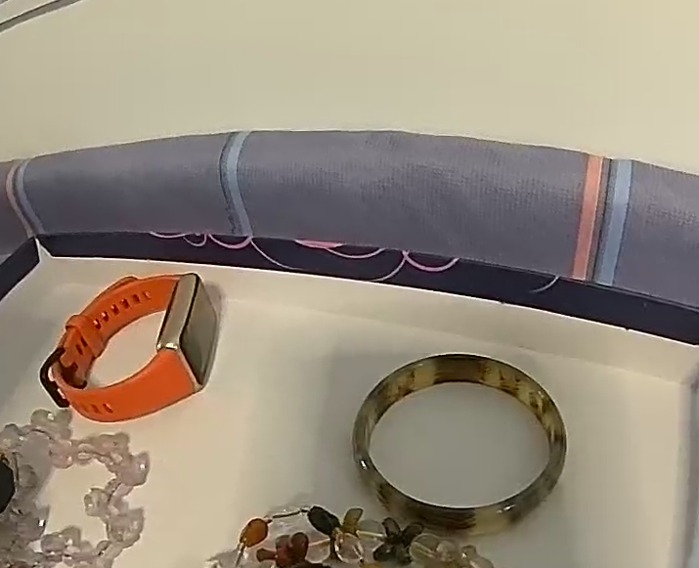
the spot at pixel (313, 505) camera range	15 centimetres
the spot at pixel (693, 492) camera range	14 centimetres
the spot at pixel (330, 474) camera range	17 centimetres
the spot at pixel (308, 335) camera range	21 centimetres
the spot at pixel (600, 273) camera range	24 centimetres
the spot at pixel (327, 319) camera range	22 centimetres
